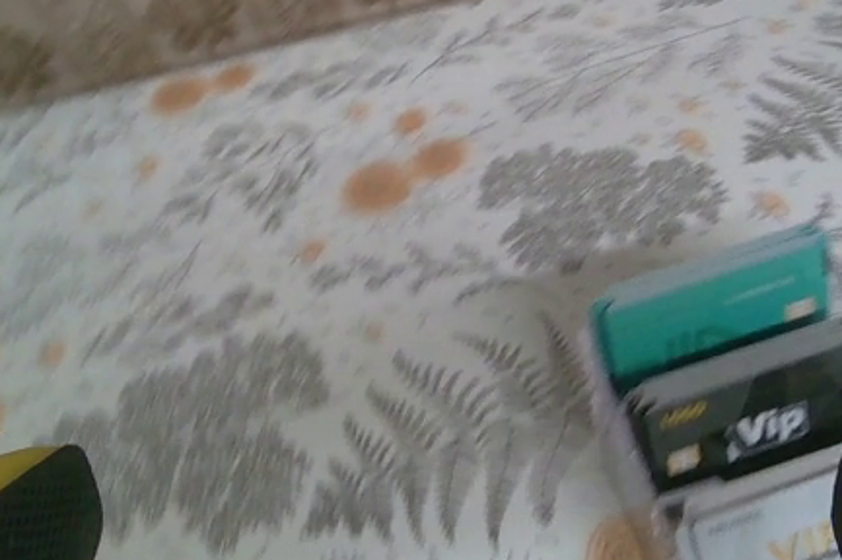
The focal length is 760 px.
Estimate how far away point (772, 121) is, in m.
0.424
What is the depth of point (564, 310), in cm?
36.9
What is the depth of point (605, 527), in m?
0.301
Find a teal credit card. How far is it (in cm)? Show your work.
Position in the image: (667, 317)
Endpoints: (599, 345), (826, 262)
Size in pixels = √((826 - 599)² + (345 - 262)²) = 242 px
True size ≈ 9.1 cm
Distance = focal length · true size / size in pixels = 760 · 9.1 / 242 = 28.6 cm
